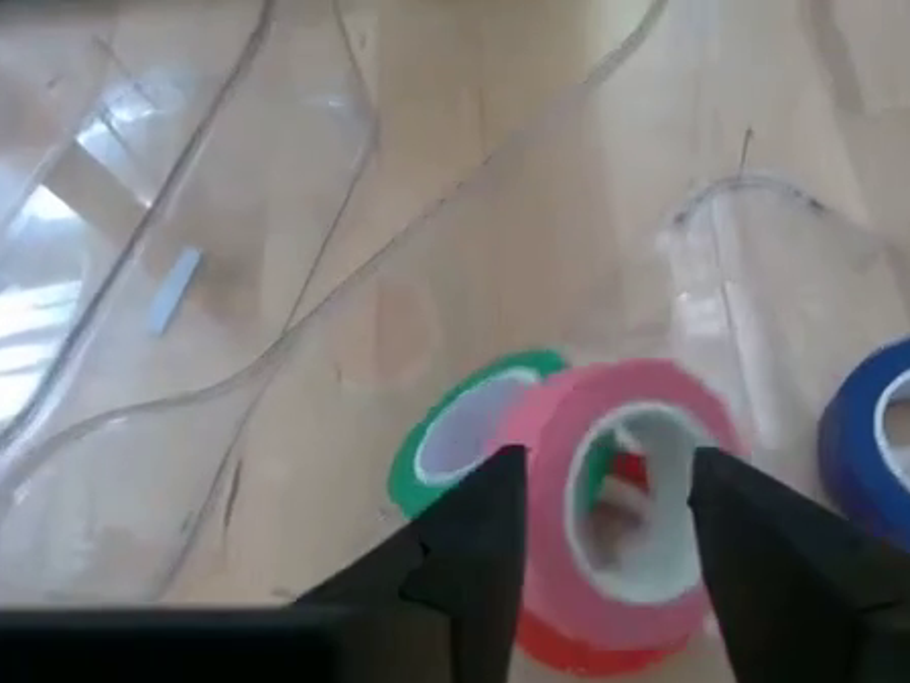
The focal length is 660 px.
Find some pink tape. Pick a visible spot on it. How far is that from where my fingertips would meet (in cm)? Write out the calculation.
Where the fingertips would meet: pixel (617, 479), depth ≈ 10.9 cm
Pink tape: pixel (630, 606), depth ≈ 13.3 cm
Forward = object depth - fingertip depth = 13.3 - 10.9 = 2.4 cm
Right of the fingertips ≈ 0.5 cm
Down from the fingertips ≈ 3.0 cm
Distance = sqrt(forward^2 + right^2 + down^2) = sqrt(2.4^2 + 0.5^2 + 3.0^2) = 3.9 cm
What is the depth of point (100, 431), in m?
0.244
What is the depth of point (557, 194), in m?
0.261
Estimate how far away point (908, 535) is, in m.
0.175
